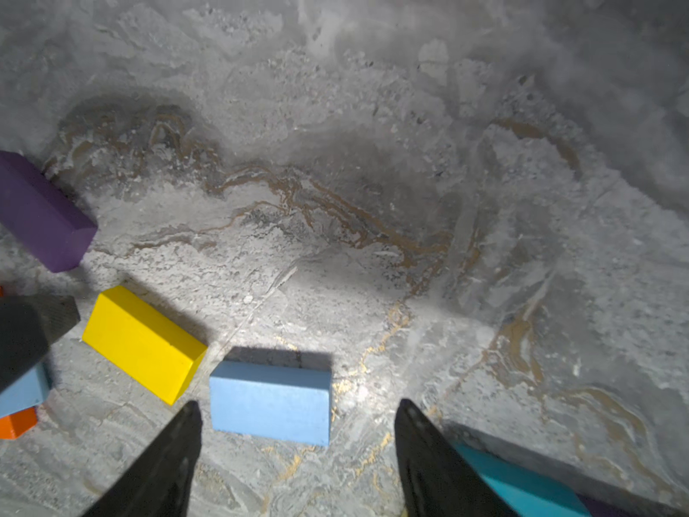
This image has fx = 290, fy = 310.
Shift the hand to face the orange block at [7, 428]: how much over and up or down, in centimeters?
Answer: left: 18.0; down: 7.9
I need the distance from the fingertips to the light blue block at [266, 401]. Give it in centimeters.
Answer: 4.8
What's the range from the camera to the orange block at [7, 428], in centimeters?
Answer: 17.6
What left-right shift would put the TCP in line with the yellow block at [128, 331], in centimeters?
Answer: left: 8.9
Depth to the purple block at [22, 200], please. Give it in centimeters.
Answer: 14.7
Does the purple block at [22, 200] appear on the left or right relative to the tool tip?
Answer: left
After going 3 centimetres forward, am I still short of the yellow block at [128, 331]? Reply YES or NO.
Answer: YES
